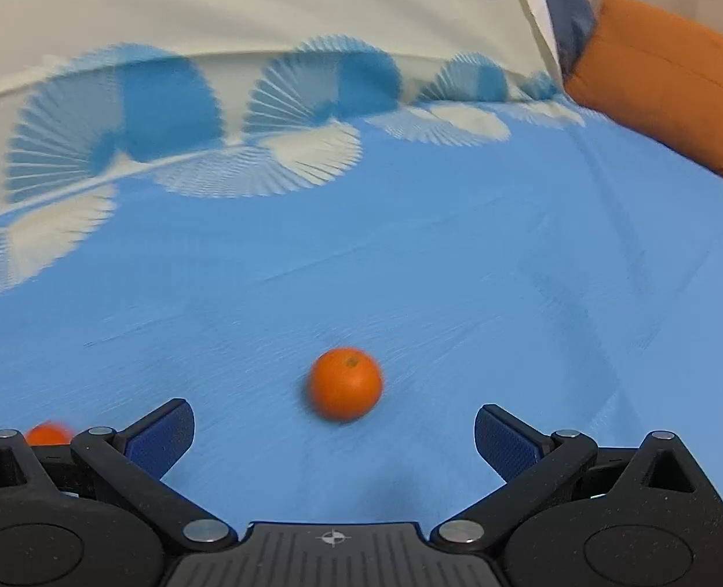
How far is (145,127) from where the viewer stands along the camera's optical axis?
1.416 feet

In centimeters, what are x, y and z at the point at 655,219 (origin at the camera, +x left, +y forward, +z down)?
(-36.9, 44.6, -9.4)

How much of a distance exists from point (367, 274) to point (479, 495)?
0.587 ft

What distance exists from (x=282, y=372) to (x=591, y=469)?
0.185 metres

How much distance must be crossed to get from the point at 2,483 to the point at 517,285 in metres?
0.325

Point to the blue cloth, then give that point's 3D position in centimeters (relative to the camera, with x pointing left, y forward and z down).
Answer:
(454, 275), at (-7.0, 32.1, -1.4)

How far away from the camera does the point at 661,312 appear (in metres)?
0.303

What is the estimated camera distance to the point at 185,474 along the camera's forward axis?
18.1 cm

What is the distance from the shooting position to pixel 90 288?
0.923ft

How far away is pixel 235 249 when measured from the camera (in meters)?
0.329

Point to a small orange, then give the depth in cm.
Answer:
[346,383], 20.8 cm

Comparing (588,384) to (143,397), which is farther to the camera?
(588,384)

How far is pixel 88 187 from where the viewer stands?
40.5cm

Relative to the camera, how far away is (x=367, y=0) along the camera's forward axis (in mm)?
541

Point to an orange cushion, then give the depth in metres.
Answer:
[674, 84], 0.718 metres

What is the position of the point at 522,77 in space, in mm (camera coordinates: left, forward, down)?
(-356, 813, -469)

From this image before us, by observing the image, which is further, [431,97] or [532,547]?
[431,97]

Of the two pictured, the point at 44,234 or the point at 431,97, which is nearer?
the point at 44,234

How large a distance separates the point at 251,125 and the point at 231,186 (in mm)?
150

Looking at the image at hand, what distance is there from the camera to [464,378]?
243 millimetres
